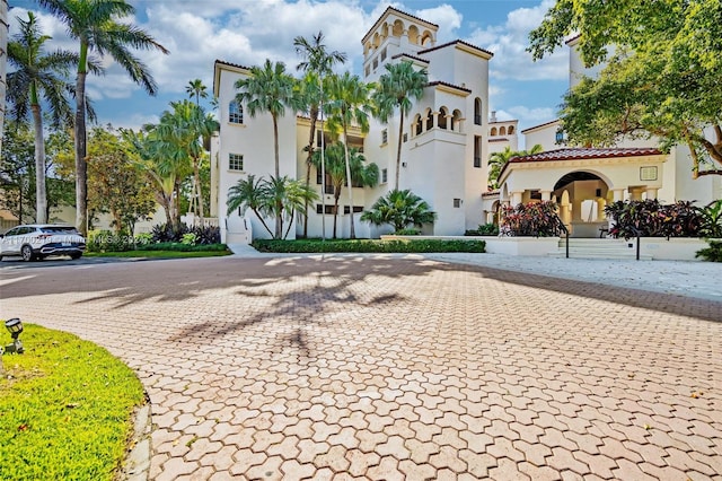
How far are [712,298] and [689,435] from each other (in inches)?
252

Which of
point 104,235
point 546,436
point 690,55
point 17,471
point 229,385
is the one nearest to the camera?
point 17,471

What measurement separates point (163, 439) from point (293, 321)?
2942mm

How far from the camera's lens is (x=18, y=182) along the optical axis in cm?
2748

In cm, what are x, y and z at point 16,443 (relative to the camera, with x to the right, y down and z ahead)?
(-226, 133, 217)

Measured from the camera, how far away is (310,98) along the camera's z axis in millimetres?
21688

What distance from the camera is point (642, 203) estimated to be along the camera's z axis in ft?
45.2

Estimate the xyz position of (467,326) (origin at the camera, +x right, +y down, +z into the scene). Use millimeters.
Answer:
(1602, 1297, 4977)

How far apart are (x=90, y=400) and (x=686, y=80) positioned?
17.1 m

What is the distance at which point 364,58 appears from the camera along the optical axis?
3303cm

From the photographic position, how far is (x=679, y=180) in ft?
63.9

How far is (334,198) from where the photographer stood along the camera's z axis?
26281 millimetres

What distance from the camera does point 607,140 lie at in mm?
17312

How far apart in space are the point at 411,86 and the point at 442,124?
3721 millimetres

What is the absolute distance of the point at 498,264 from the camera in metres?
12.3

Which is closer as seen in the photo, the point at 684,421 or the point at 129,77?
the point at 684,421

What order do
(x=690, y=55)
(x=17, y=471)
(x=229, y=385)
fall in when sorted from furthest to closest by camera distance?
(x=690, y=55), (x=229, y=385), (x=17, y=471)

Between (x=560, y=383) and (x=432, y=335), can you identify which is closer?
(x=560, y=383)

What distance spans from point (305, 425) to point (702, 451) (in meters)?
2.77

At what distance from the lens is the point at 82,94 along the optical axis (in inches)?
782

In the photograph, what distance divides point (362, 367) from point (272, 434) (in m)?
1.31

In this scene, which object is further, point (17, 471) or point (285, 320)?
point (285, 320)

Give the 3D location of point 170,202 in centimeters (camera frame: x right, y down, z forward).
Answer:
(-1370, -272, 2388)
